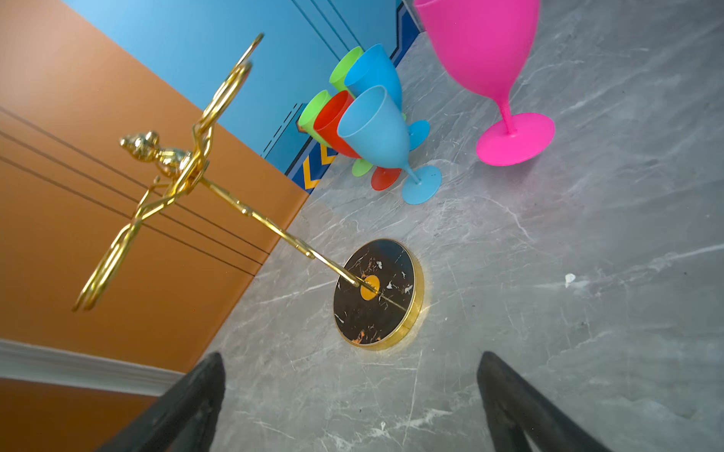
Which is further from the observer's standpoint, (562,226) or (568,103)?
(568,103)

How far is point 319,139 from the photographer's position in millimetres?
512

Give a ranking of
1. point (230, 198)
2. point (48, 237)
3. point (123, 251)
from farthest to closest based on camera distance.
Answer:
point (48, 237) > point (230, 198) > point (123, 251)

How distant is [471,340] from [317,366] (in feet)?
0.802

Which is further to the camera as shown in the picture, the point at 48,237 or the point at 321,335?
the point at 48,237

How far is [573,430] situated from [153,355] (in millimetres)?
900

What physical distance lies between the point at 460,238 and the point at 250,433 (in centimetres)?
45.9

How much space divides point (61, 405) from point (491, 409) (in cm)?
83.9

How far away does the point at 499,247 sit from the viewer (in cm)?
31.4

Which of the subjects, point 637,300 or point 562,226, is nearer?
point 637,300

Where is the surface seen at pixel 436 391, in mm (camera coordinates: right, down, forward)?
(80, 168, 287)

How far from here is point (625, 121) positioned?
29.0 centimetres

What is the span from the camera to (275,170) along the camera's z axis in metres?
0.687

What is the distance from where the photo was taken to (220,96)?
0.155 m

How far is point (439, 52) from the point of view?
0.738ft

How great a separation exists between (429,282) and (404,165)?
163 millimetres

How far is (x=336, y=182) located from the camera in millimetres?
650

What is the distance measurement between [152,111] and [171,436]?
658 mm

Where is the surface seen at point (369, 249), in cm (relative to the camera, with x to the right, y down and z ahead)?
(1.1, 3.5, 42.8)

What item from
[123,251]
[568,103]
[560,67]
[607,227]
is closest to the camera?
[123,251]

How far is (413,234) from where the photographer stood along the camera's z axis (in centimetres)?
40.9

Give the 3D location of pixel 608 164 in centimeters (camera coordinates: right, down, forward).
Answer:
(26.0, -6.1, 28.2)

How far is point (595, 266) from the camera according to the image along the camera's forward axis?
0.820ft
